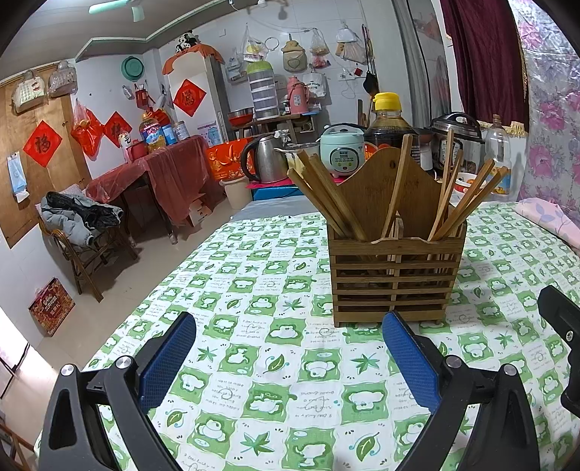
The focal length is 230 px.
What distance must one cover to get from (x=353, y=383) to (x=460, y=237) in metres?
0.182

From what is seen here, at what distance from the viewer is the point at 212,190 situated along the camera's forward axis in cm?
221.5

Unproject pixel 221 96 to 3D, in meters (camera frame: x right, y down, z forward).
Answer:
(-0.740, -1.521, 2.126)

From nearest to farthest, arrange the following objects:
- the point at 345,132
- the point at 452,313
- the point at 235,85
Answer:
the point at 452,313, the point at 345,132, the point at 235,85

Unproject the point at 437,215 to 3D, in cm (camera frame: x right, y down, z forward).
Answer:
(16.9, -2.5, 22.7)

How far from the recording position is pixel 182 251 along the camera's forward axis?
5.377 ft

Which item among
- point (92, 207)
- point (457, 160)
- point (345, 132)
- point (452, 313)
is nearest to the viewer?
point (457, 160)

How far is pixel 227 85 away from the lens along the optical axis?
84.51 inches

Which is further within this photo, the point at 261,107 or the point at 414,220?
the point at 261,107

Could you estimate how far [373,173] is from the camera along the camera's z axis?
0.241 m

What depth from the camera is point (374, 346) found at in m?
0.228

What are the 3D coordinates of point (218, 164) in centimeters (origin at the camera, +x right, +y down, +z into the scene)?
(-65.0, -65.6, 198.2)

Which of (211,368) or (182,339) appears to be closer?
(182,339)

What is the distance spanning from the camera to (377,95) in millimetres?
239

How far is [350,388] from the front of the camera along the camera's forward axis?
0.610 ft

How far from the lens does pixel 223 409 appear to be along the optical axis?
0.580 ft

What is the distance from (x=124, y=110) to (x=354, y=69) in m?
2.543

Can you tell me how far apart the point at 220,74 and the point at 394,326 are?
2.804 m

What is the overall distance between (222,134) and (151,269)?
1512 mm

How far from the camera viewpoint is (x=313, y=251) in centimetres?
44.1

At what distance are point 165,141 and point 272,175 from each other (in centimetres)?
112.8

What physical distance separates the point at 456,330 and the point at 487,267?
0.171 metres

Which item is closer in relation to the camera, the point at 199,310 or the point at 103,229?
the point at 199,310
